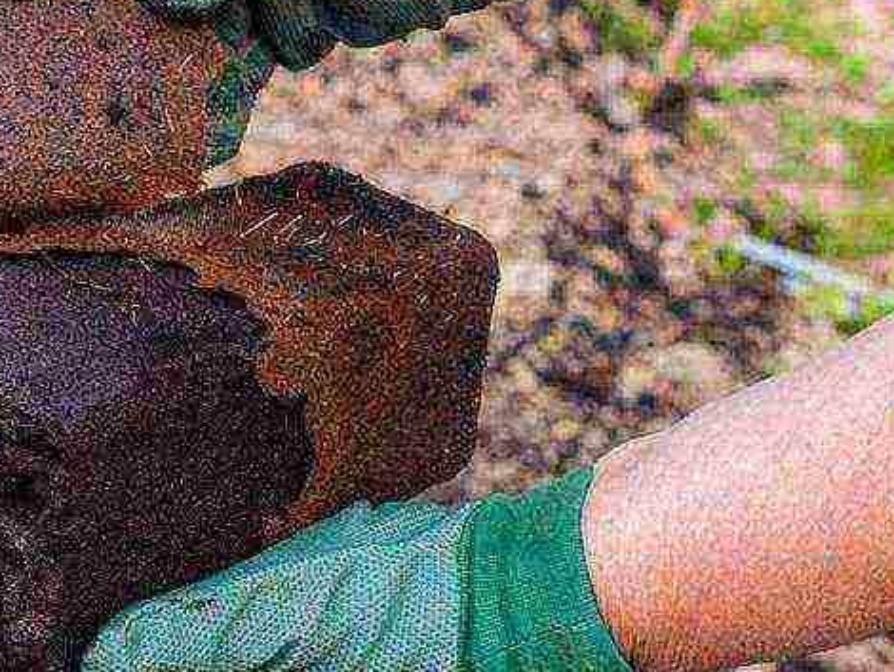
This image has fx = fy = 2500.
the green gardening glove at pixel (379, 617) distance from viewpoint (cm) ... 87
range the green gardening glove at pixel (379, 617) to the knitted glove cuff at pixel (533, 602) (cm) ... 6
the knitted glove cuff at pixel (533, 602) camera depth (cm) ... 85
